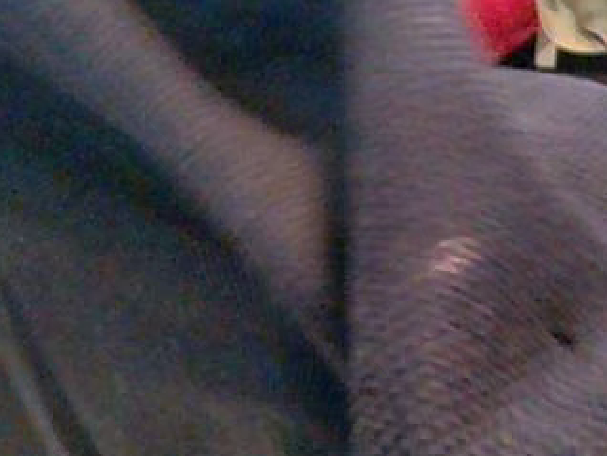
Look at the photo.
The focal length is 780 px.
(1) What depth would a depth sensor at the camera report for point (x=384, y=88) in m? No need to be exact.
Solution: About 0.06 m.
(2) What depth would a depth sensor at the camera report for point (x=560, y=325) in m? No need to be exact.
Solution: About 0.06 m.
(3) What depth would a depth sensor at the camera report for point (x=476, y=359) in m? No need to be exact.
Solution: About 0.05 m.
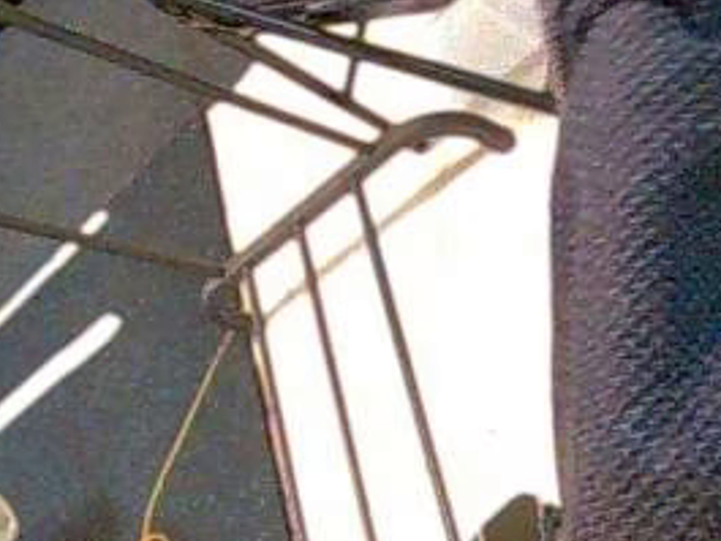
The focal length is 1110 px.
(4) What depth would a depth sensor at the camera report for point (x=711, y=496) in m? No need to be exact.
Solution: About 0.07 m.
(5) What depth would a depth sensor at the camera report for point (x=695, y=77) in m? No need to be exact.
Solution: About 0.07 m.
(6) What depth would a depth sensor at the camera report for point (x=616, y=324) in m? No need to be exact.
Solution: About 0.07 m.
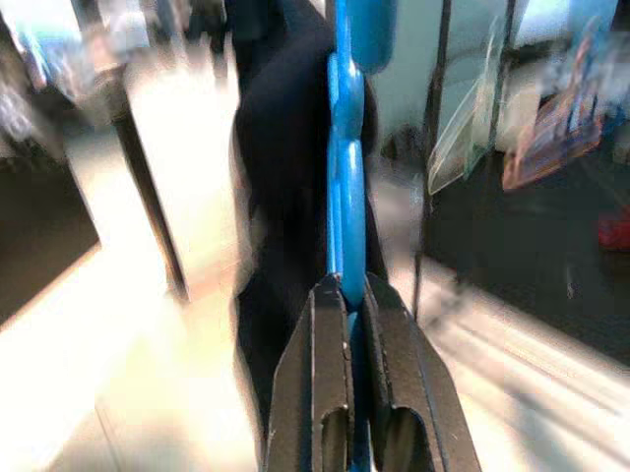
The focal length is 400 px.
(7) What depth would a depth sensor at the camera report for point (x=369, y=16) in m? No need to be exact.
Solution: About 0.09 m.
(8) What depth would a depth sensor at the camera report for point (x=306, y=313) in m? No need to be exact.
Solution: About 0.09 m.
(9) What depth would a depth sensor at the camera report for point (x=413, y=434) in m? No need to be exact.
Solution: About 0.07 m.
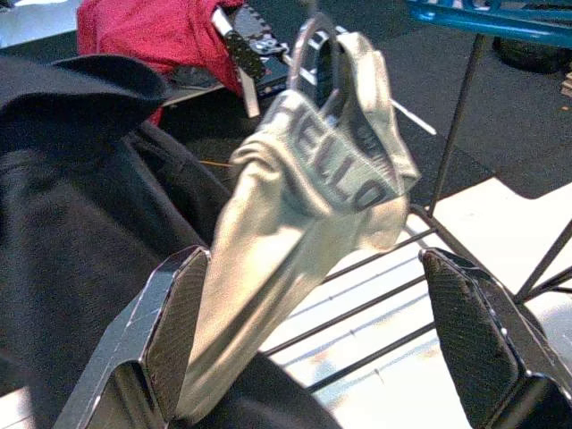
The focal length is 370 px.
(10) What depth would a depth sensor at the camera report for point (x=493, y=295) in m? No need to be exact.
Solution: About 0.08 m.
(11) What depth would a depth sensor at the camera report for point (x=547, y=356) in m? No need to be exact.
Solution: About 0.07 m.
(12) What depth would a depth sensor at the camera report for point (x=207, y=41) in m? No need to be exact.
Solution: About 1.07 m.
